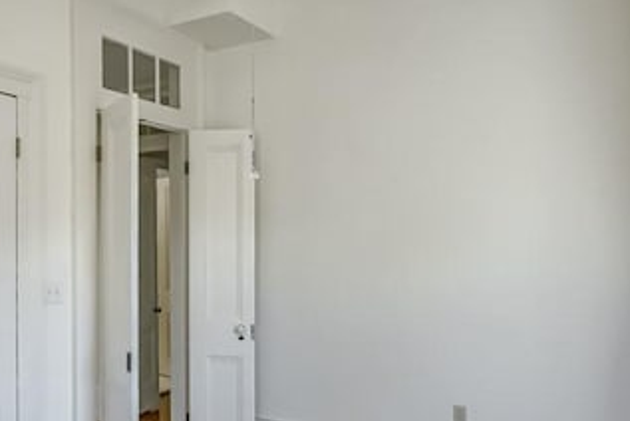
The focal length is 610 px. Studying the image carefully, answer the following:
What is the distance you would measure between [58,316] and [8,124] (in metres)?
1.00

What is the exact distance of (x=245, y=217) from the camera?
4.00 m

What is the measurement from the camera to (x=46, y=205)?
2983mm

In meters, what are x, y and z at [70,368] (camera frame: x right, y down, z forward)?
(-1.29, 0.83, 3.10)

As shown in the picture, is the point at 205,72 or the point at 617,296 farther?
the point at 205,72

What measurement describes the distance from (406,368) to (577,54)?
6.35ft

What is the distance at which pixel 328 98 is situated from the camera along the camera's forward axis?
12.9ft

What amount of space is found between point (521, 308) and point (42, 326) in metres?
2.50

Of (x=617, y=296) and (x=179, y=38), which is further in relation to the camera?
(x=179, y=38)

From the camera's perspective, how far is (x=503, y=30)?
3471 millimetres

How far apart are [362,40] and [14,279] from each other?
2.44 m

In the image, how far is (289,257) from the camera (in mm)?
4047

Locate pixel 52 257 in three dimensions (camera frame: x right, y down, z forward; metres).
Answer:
(-1.35, 0.24, 3.01)

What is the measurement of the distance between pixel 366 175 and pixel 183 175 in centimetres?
124

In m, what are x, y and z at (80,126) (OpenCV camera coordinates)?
(-1.27, -0.45, 3.19)

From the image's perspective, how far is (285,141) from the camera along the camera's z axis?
407cm

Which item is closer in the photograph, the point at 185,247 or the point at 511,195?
the point at 511,195

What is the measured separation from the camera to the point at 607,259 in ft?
10.5

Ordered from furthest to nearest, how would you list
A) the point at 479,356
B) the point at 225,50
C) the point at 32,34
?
the point at 225,50
the point at 479,356
the point at 32,34

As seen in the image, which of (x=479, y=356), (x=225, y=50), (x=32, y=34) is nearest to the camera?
(x=32, y=34)

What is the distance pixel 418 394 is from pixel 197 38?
268 cm

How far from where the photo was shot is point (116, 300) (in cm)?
314

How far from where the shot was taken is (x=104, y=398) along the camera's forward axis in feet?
10.7
